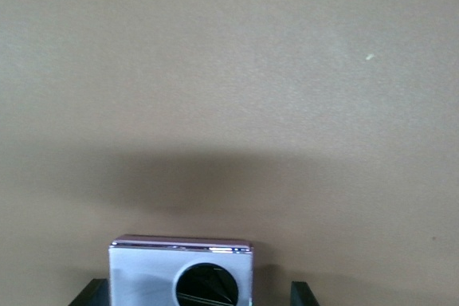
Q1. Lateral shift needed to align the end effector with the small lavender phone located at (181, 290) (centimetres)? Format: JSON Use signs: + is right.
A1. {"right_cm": -0.9}

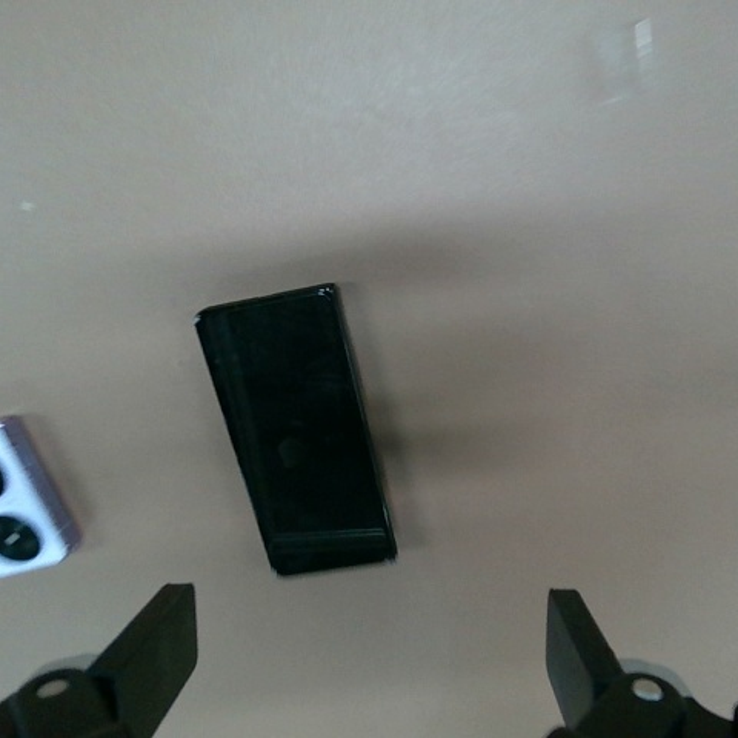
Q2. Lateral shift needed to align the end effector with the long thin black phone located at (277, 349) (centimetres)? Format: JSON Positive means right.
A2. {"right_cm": -5.6}

